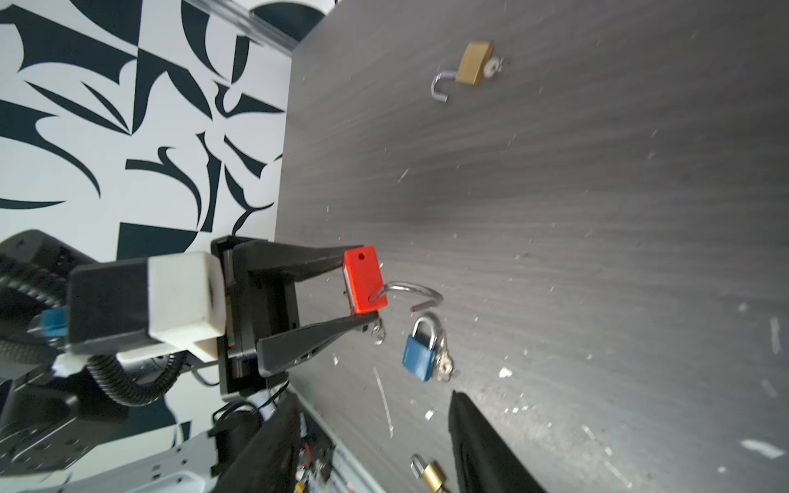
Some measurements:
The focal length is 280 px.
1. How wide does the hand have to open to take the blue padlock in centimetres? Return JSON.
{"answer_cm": 3.5}
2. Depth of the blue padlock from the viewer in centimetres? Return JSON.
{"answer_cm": 30.6}
